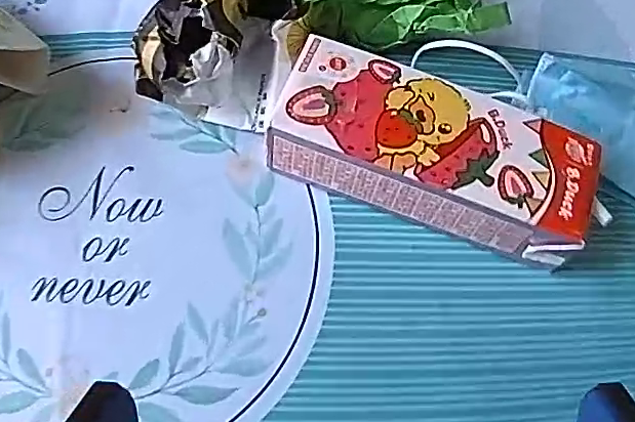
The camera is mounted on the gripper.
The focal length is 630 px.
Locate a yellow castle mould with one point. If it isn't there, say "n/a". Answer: n/a
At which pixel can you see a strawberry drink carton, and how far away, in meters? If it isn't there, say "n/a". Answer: 435,152, 0.245 m
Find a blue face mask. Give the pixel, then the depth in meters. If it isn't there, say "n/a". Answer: 609,121, 0.285 m
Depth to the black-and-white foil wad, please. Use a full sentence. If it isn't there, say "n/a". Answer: From where the picture was taken, the black-and-white foil wad is about 0.253 m away.
